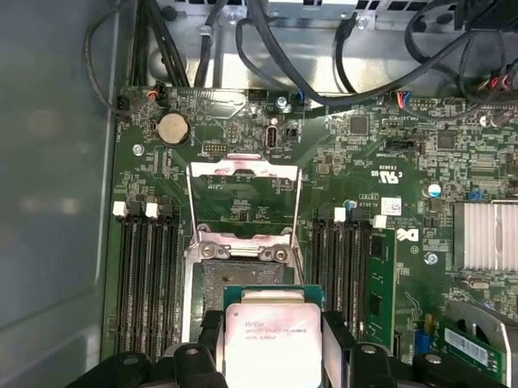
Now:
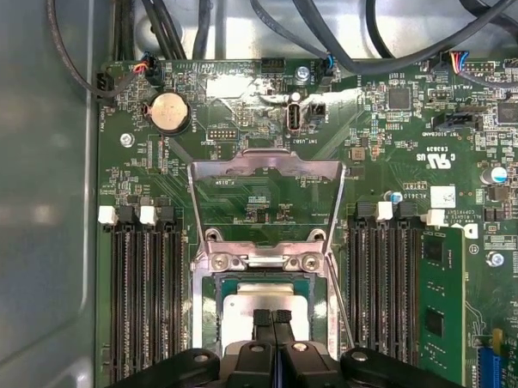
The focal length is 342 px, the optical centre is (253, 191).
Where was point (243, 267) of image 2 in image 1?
[226, 256]
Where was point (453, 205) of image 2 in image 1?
[399, 213]
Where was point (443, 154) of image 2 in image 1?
[393, 171]
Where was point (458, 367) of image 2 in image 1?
[389, 339]
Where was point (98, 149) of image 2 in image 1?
[114, 156]
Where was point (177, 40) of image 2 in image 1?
[182, 70]
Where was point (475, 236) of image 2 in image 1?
[416, 239]
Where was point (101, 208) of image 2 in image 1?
[115, 203]
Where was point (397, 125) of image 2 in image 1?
[356, 147]
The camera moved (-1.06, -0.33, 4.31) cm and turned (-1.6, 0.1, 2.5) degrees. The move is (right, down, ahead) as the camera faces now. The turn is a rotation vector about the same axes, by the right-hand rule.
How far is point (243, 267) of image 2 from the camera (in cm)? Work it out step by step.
Same point in image 1: (226, 256)
Lens distortion: small
Without the rotation = (226, 256) rotated by (1.6, -0.1, -2.5) degrees = (228, 247)
Shift in y = 247 - 267 = -20 px
Pixels from centre = 247 - 191 = 56 px
Depth = (focal length · move down - pixels from centre · move ahead) / shift = (342 · (-0.33) - 56 · 4.31) / (-20) = (-112.86 - 241.36) / (-20) = -354.22 / (-20) = 17.7 cm
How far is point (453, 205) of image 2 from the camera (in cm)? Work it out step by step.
Same point in image 1: (399, 213)
Lens distortion: small
Without the rotation = (399, 213) rotated by (1.6, -0.1, -2.5) degrees = (399, 197)
Shift in x = 399 - 453 = -54 px
Pixels from centre = 399 - 253 = 146 px
Depth = (focal length · move right - pixels from centre · move ahead) / shift = (342 · (-1.06) - 146 · 4.31) / (-54) = (-362.52 - 629.26) / (-54) = -991.78 / (-54) = 18.4 cm
